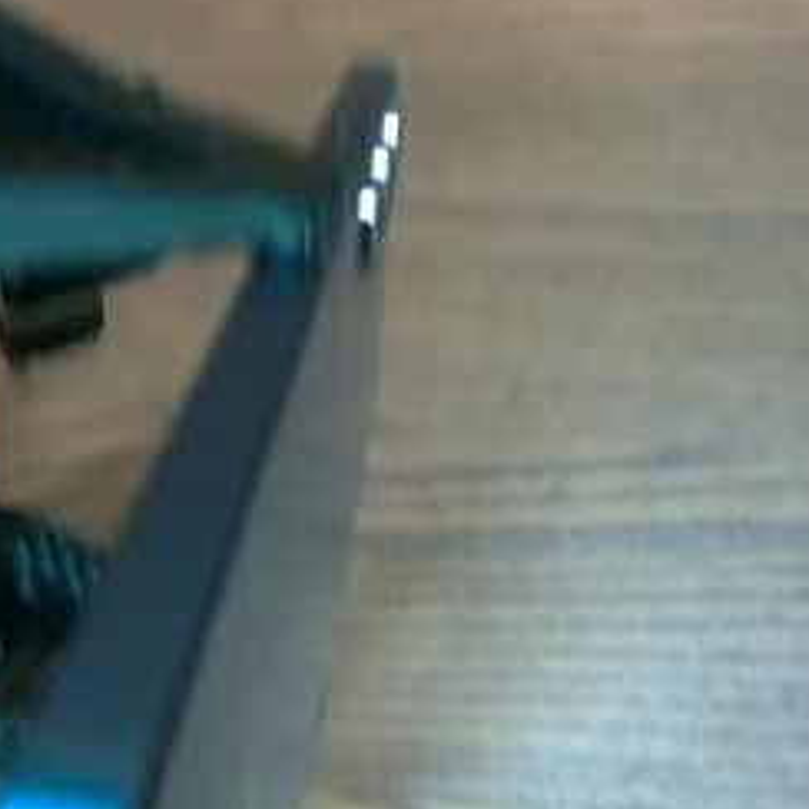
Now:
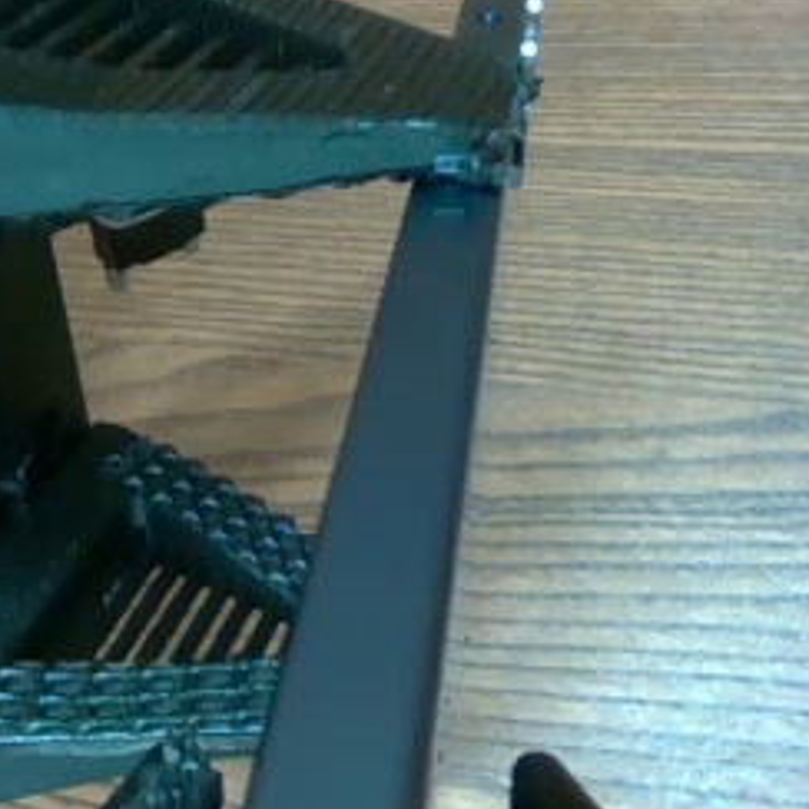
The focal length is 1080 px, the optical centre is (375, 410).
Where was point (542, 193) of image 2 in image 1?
[448, 248]
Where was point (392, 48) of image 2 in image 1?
[249, 152]
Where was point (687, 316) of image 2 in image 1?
[584, 360]
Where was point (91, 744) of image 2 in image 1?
moved
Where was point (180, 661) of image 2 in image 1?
moved
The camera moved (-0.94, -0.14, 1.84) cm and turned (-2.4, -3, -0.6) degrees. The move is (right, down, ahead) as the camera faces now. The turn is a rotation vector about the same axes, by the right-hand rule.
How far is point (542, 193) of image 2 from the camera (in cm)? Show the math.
Same point in image 1: (448, 248)
Lens distortion: small
Corrected for the turn = (448, 248) rotated by (2.4, 3, 0.6) degrees = (508, 202)
Shift in x = 508 - 542 = -34 px
Pixels from centre = 508 - 375 = 133 px
Depth = (focal length * move right - pixels from centre * move ahead) / shift = (1080 * (-0.94) - 133 * 1.84) / (-34) = (-1015.2 - 244.72) / (-34) = -1259.92 / (-34) = 37.1 cm
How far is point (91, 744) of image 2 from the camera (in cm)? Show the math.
Same point in image 1: it moved, so can't triangulate
Estimated depth: about 13.9 cm
